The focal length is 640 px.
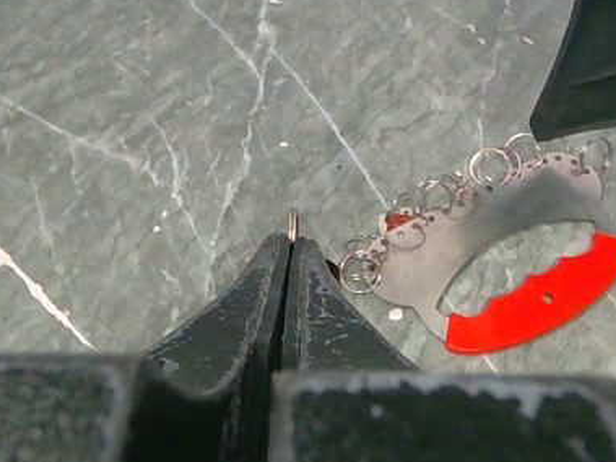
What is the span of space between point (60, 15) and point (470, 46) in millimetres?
309

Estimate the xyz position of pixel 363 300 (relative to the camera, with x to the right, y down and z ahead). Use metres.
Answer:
(0.029, 0.036, 0.339)

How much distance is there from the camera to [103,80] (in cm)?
43.8

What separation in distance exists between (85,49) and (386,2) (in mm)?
224

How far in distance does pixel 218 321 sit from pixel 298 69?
14.08 inches

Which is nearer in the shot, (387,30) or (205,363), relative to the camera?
(205,363)

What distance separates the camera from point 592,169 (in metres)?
0.371

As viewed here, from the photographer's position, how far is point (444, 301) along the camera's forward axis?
1.101 ft

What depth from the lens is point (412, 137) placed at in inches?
15.49

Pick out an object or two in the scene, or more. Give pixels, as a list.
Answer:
- keyring [516, 231]

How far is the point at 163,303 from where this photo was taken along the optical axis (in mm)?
347

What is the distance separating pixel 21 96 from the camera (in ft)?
1.430

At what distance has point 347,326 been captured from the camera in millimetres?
94

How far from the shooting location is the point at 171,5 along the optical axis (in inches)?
18.74

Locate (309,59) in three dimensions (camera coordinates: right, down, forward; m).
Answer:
(0.001, -0.119, 0.435)

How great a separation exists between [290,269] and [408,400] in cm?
8.7

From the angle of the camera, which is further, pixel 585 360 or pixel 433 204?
pixel 433 204
